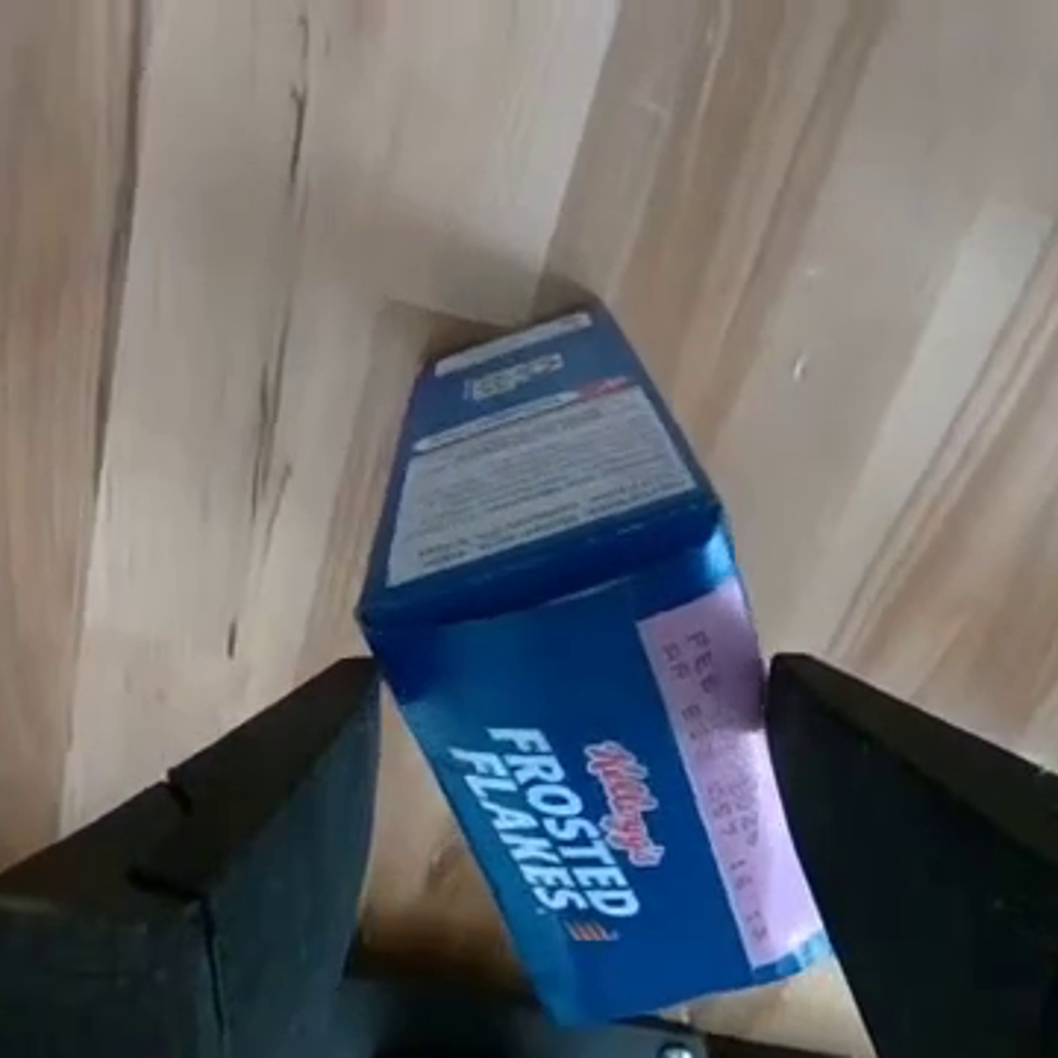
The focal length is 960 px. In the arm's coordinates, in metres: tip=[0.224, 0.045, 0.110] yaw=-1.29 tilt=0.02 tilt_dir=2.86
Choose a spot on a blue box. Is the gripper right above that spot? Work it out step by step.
Blue box: at (553, 530)
Spot straight below the gripper: (587, 691)
Offset right in the image ≈ -0.005 m
Offset up in the image ≈ 0.020 m
Image right, in the arm's axes = (cos(yaw), sin(yaw)) = (cos(-1.29), sin(-1.29)) = (0.277, -0.961)
Image up, in the arm's axes = (-sin(yaw), cos(yaw)) = (0.961, 0.277)
Move = offset right * image right + offset up * image up = -0.005 * (0.277, -0.961) + 0.020 * (0.961, 0.277) = (0.018, 0.010) m
New position = tip + move = (0.224, 0.045) + (0.018, 0.010) = (0.242, 0.055) m
Distance to move = sqrt(0.018^2 + 0.010^2) = 0.021 m
Lined up (within 0.02 m)? 0.021 >= 0.02, so no
